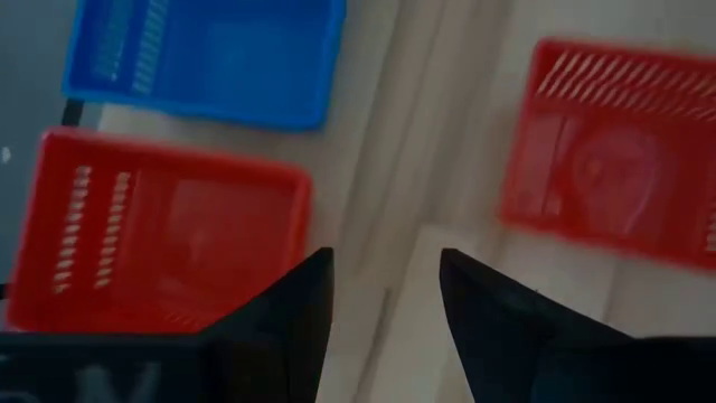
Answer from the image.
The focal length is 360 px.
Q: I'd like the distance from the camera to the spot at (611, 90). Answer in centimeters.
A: Roughly 23.3 centimetres from the viewpoint.
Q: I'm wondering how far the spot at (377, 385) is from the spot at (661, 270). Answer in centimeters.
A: The distance is about 22.0 centimetres.
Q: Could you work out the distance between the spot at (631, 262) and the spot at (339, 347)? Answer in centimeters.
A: Around 22.1 centimetres.
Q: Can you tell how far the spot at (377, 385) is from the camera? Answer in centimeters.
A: The camera is 27.2 centimetres from the spot at (377, 385).
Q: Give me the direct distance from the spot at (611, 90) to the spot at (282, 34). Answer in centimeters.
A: Approximately 22.5 centimetres.
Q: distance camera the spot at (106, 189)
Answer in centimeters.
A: It's about 25.8 centimetres away.
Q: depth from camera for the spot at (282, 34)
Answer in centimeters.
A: The spot at (282, 34) sits about 25.7 centimetres away.
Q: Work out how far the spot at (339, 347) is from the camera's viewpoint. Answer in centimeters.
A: Maybe 27.7 centimetres.
